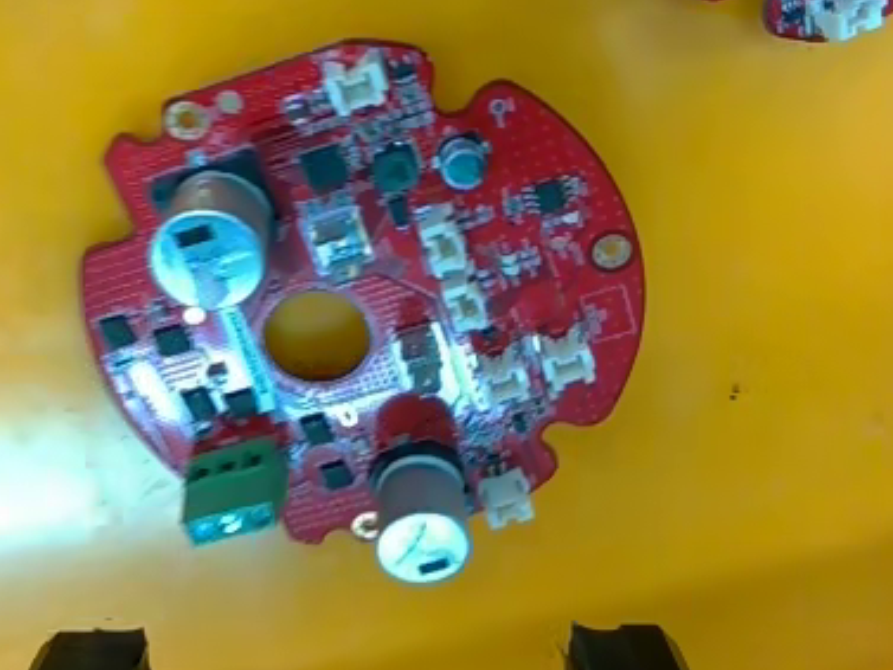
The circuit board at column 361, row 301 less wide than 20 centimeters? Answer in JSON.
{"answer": true}
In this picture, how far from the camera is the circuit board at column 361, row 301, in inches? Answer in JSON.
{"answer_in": 6.0}
